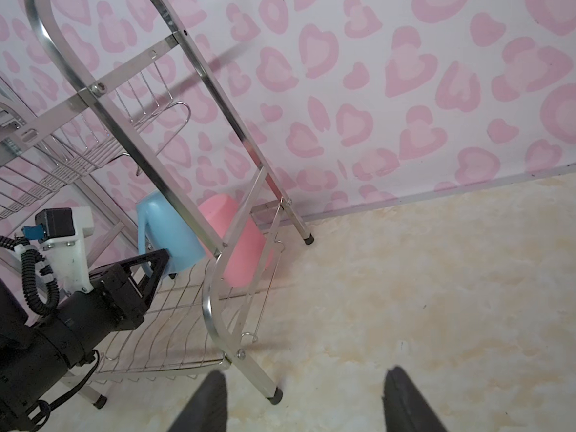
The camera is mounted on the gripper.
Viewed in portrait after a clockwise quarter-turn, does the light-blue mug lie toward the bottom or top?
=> top
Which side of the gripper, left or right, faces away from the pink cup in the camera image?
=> right
